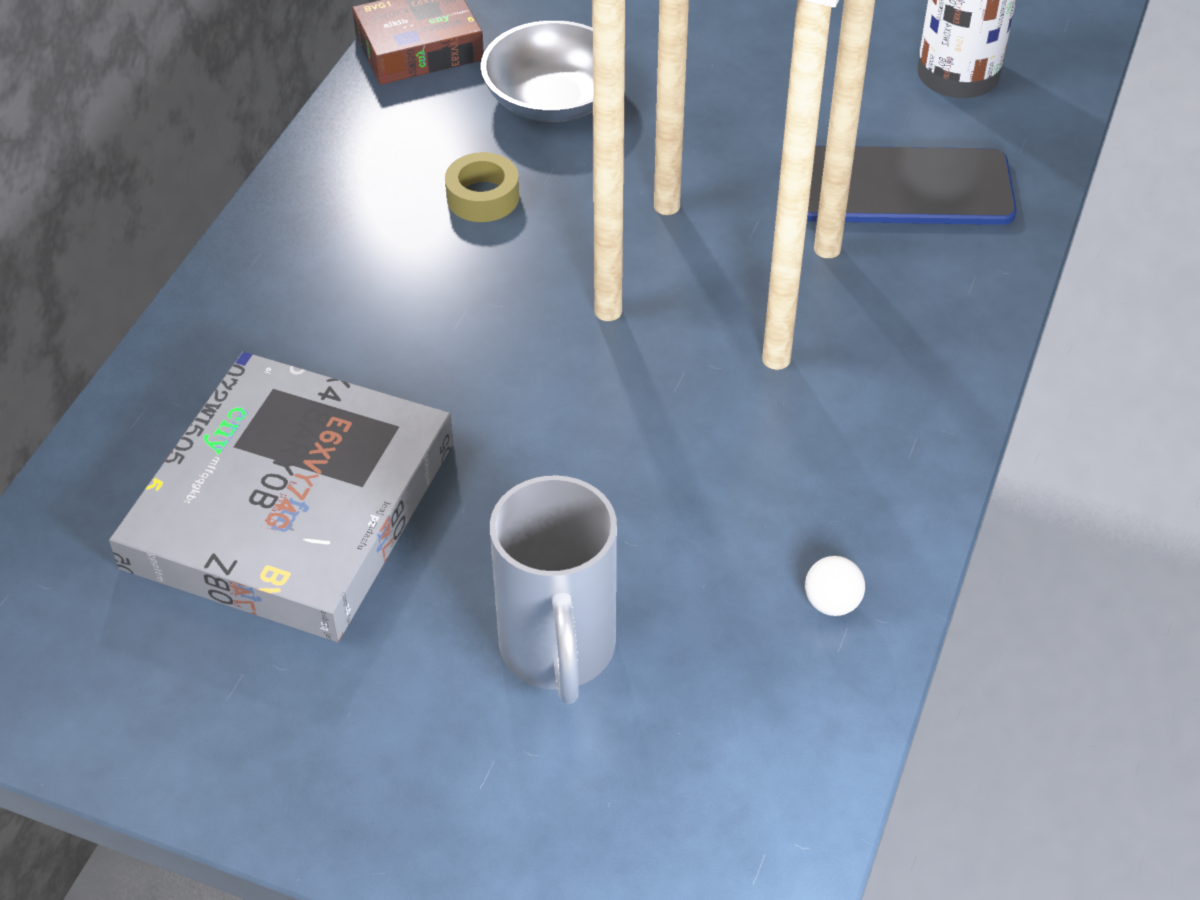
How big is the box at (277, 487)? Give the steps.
Real span: about 14.5 cm
Edges: (171, 452), (402, 530)
Apparent span = sqrt((402 - 171)^2 + (530 - 452)^2) = 244 px
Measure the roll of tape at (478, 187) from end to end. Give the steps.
Real span: about 5.0 cm
Edges: (445, 187), (518, 187)
Apparent span = 518 - 445 = 73 px
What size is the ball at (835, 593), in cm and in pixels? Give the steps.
Real span: about 3.3 cm
Edges: (835, 556), (835, 615)
Apparent span = 615 - 556 = 59 px
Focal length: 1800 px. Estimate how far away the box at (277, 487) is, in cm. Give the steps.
Depth = focal length * real span / apparent span = 1800 * 14.5 / 244 = 107.0 cm
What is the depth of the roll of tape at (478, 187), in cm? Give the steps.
Depth = focal length * real span / apparent span = 1800 * 5.0 / 73 = 123.3 cm
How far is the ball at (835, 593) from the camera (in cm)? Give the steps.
Depth = focal length * real span / apparent span = 1800 * 3.3 / 59 = 100.7 cm
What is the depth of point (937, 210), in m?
1.223
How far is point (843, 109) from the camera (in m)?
1.110
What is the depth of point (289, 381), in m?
1.094
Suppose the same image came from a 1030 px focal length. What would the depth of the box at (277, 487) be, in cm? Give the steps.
Depth = focal length * real span / apparent span = 1030 * 14.5 / 244 = 61.2 cm
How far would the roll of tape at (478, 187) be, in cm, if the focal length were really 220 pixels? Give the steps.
Depth = focal length * real span / apparent span = 220 * 5.0 / 73 = 15.1 cm
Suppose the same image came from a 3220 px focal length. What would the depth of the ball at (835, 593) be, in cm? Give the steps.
Depth = focal length * real span / apparent span = 3220 * 3.3 / 59 = 180.1 cm
